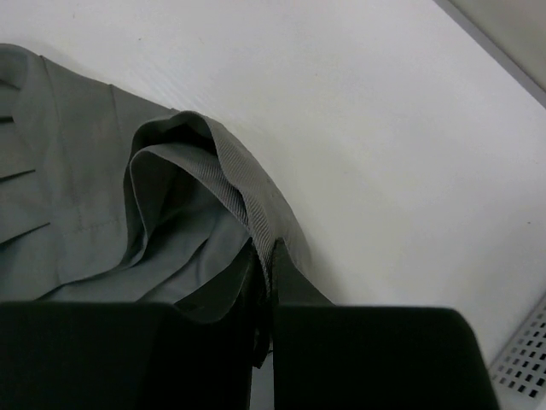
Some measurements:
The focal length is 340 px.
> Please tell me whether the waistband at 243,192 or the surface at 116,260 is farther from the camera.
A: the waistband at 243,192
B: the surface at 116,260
B: the surface at 116,260
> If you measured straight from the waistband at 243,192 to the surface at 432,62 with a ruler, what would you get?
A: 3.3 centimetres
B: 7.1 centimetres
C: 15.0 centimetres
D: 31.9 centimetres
D: 31.9 centimetres
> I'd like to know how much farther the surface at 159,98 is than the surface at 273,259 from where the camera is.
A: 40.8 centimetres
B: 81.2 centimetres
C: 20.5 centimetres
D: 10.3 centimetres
C: 20.5 centimetres
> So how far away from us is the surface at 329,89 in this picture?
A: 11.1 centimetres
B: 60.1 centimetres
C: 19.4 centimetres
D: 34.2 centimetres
D: 34.2 centimetres
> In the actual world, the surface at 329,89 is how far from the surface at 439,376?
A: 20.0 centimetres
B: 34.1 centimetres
B: 34.1 centimetres
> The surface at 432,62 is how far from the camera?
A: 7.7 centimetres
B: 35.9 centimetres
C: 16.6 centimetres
B: 35.9 centimetres
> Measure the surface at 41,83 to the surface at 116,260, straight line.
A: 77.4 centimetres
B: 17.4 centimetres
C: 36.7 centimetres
B: 17.4 centimetres
